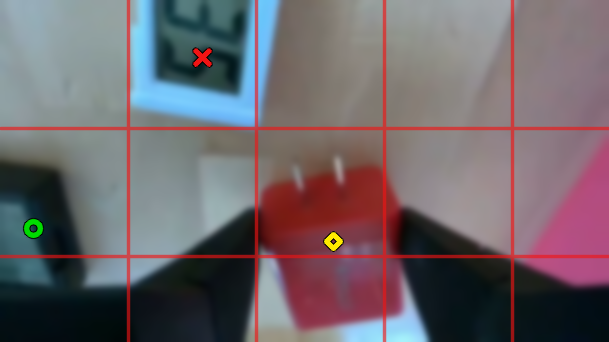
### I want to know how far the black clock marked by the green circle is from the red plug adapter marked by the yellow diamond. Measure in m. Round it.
0.10

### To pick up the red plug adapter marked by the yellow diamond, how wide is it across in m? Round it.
0.04

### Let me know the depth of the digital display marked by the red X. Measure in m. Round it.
0.08

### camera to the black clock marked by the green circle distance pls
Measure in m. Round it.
0.11

